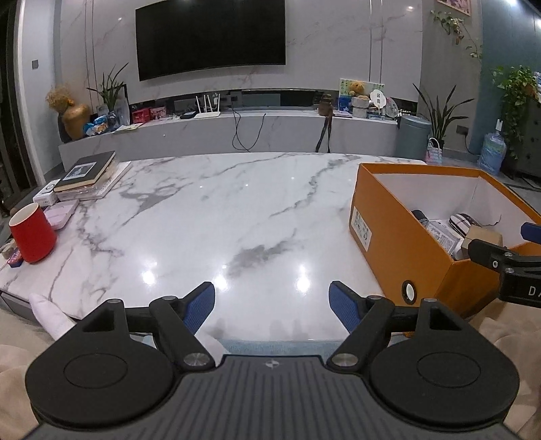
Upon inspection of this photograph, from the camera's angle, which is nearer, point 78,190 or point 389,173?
point 389,173

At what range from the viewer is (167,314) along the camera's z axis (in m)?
0.082

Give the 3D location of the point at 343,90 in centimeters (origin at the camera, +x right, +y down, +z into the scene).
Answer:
(58.3, -110.1, 178.9)

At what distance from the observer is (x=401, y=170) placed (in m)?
0.352

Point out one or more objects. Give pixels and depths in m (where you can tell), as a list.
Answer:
- open orange cardboard box [405, 250]: 0.242 m
- red plastic cup [32, 239]
- white marble table [209, 210]: 0.465 m

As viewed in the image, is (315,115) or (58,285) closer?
(58,285)

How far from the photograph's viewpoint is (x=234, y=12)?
54.13 inches

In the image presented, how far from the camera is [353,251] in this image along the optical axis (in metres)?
0.365

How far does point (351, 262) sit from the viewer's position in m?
0.345

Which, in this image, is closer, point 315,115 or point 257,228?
point 257,228

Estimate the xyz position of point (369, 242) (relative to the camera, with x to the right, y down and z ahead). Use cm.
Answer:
(13.4, 2.3, 32.7)

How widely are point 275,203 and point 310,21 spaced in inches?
73.38

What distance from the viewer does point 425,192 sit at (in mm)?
381

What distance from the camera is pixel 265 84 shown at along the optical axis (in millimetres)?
1810

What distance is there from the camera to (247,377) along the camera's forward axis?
0.177 ft

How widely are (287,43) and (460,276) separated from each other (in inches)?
80.24

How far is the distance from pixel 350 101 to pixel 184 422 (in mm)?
2169

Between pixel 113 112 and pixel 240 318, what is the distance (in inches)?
90.98
